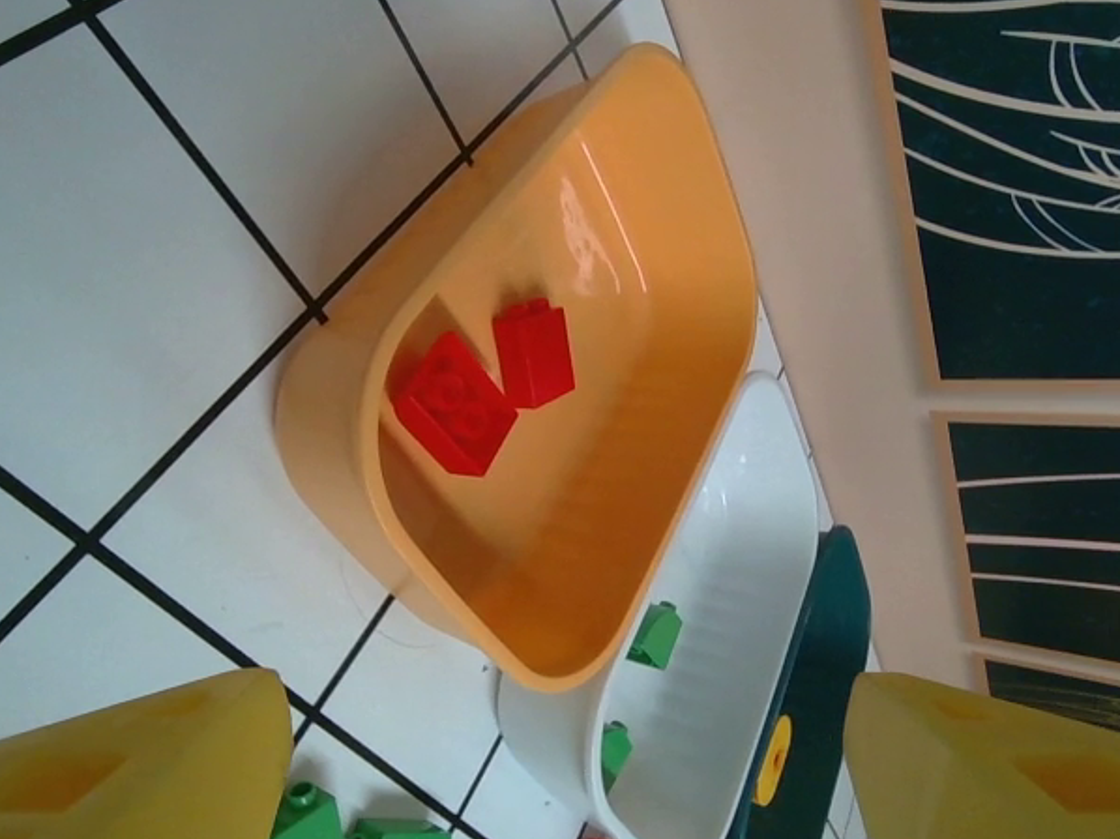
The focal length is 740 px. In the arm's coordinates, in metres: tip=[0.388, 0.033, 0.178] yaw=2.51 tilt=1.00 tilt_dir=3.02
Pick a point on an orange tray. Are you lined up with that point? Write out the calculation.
Orange tray: pixel (594, 206)
Where the gripper would land, going straight down: (51, 554)
Gap right in the picture ≈ 0.231 m
Gap up in the picture ≈ 0.138 m
Picture right, in the arm's axes = (cos(yaw), sin(yaw)) = (cos(2.51), sin(2.51)) = (-0.807, 0.590)
Picture up, in the arm's axes = (-sin(yaw), cos(yaw)) = (-0.590, -0.807)
Move = gap right × picture right + gap up × picture up = 0.231 × (-0.807, 0.590) + 0.138 × (-0.590, -0.807) = (-0.268, 0.025) m
New position = tip + move = (0.388, 0.033) + (-0.268, 0.025) = (0.120, 0.058) m
Length of the move = √((-0.268)² + 0.025²) = 0.269 m
Lined up (within 0.02 m)? 0.269 ≥ 0.02, so no
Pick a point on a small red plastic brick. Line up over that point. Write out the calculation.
Small red plastic brick: pixel (454, 409)
Where the gripper would land, going straight down: (51, 554)
Gap right in the picture ≈ 0.121 m
Gap up in the picture ≈ 0.038 m
Picture right, in the arm's axes = (cos(yaw), sin(yaw)) = (cos(2.51), sin(2.51)) = (-0.807, 0.590)
Picture up, in the arm's axes = (-sin(yaw), cos(yaw)) = (-0.590, -0.807)
Move = gap right × picture right + gap up × picture up = 0.121 × (-0.807, 0.590) + 0.038 × (-0.590, -0.807) = (-0.120, 0.041) m
New position = tip + move = (0.388, 0.033) + (-0.120, 0.041) = (0.268, 0.074) m
Length of the move = √((-0.120)² + 0.041²) = 0.127 m
Lined up to begin with (within 0.02 m)? 0.127 ≥ 0.02, so no
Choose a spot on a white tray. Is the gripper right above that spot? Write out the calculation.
White tray: pixel (736, 564)
Where the gripper would land, going straight down: (51, 554)
Gap right in the picture ≈ 0.378 m
Gap up in the picture ≈ -0.062 m
Picture right, in the arm's axes = (cos(yaw), sin(yaw)) = (cos(2.51), sin(2.51)) = (-0.807, 0.590)
Picture up, in the arm's axes = (-sin(yaw), cos(yaw)) = (-0.590, -0.807)
Move = gap right × picture right + gap up × picture up = 0.378 × (-0.807, 0.590) + (-0.062) × (-0.590, -0.807) = (-0.268, 0.273) m
New position = tip + move = (0.388, 0.033) + (-0.268, 0.273) = (0.120, 0.306) m
Length of the move = √((-0.268)² + 0.273²) = 0.383 m
Lined up (within 0.02 m)? 0.383 ≥ 0.02, so no
